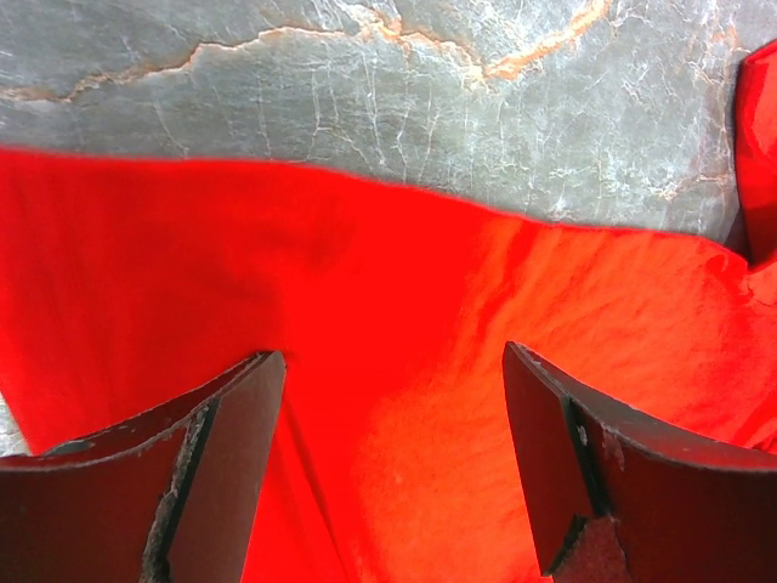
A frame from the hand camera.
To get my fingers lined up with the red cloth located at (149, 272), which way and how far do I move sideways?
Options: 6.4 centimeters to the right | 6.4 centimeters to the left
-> 6.4 centimeters to the left
